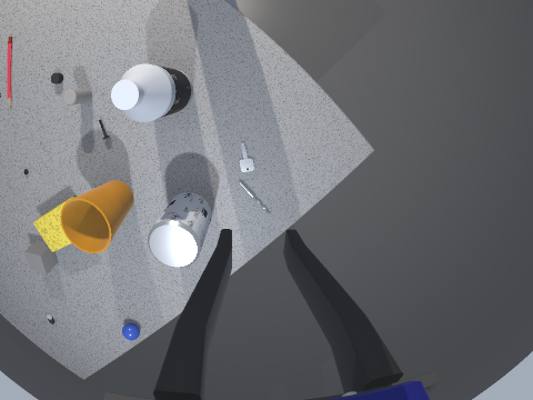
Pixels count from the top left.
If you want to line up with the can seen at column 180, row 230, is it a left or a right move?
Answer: Left, no doubt.
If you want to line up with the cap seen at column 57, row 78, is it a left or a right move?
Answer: Left, no doubt.
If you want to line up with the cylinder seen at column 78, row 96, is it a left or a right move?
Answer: Left, no doubt.
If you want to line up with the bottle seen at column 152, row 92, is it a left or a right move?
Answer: Left, no doubt.
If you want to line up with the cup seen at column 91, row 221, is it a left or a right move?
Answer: Left, no doubt.
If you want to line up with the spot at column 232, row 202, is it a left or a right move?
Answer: Left, no doubt.
